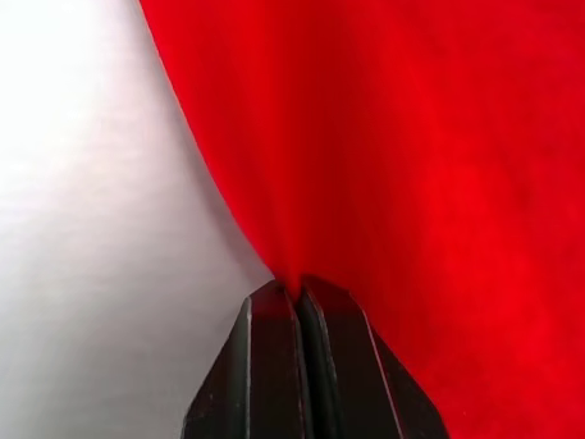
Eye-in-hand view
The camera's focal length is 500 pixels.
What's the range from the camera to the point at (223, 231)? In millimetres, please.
99
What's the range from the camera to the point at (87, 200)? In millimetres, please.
99
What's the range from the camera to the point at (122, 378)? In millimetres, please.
88
